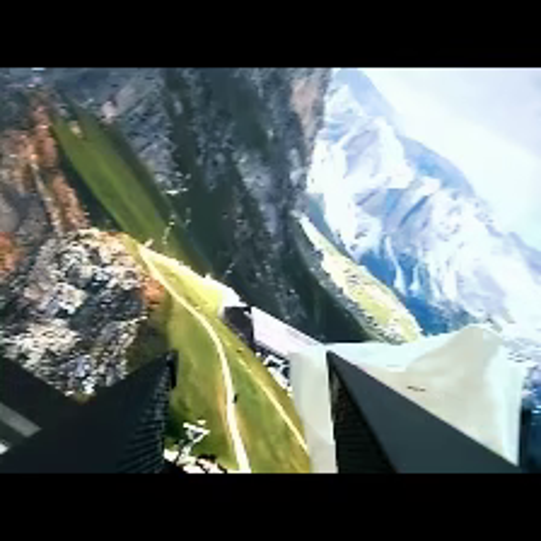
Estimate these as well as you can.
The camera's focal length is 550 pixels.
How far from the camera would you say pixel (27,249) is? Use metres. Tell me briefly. Roughly 0.542 meters.
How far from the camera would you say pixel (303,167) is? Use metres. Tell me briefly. Roughly 0.629 meters.
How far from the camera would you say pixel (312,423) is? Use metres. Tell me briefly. Roughly 0.507 meters.
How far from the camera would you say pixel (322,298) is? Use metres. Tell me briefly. Roughly 0.595 meters.
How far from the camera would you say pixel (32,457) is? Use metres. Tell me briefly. Roughly 0.102 meters.
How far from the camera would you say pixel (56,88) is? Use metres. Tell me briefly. Roughly 0.598 meters.
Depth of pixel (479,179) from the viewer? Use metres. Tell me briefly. Its depth is about 0.660 meters.
